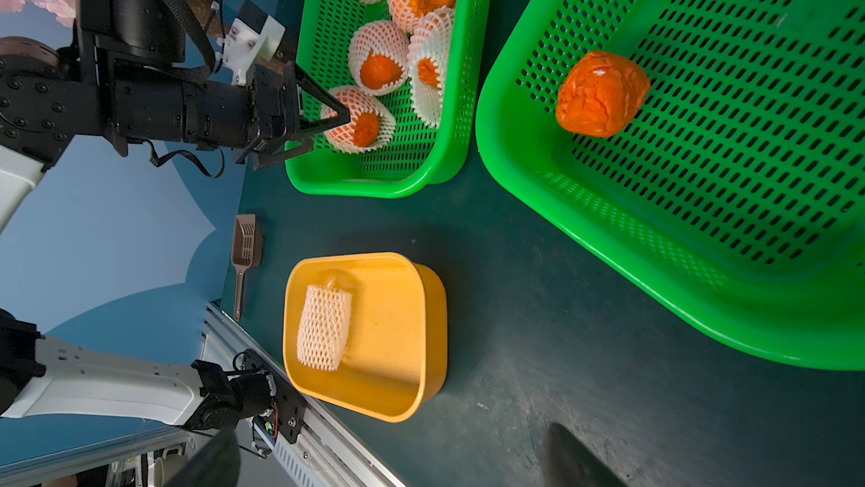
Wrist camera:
Prompt: In an upside-down mirrored copy of this picture, flipped only top to bottom, which half holds the part of the green basket at (725, 202): right or left? Format: JSON
Response: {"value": "right"}

Prompt: Suppose the right side of the image were blacked out. Would the orange at (607, 85) be hidden? Format: JSON
Response: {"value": "yes"}

